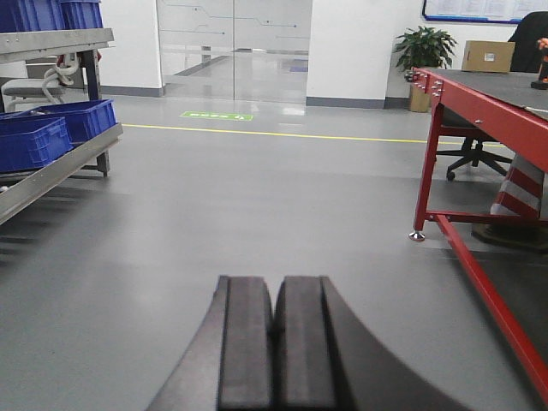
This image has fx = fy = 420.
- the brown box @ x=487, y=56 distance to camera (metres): 2.185
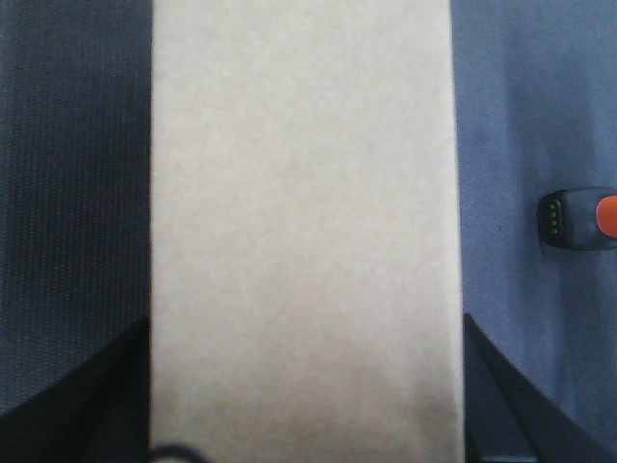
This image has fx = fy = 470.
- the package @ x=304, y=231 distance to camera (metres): 0.080
